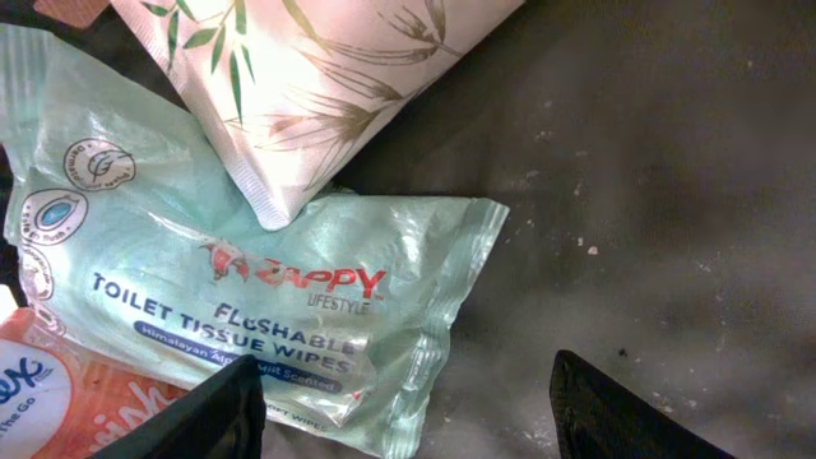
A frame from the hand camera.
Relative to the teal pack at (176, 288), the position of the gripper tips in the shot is lower.
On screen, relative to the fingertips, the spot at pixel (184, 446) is lower.
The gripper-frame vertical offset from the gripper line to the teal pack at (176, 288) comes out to 1.3 centimeters up.
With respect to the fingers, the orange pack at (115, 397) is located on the left.
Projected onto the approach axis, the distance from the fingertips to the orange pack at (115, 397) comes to 0.8 centimeters.
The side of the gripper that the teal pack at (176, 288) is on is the left.
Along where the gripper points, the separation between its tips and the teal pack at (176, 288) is 1.6 centimeters.
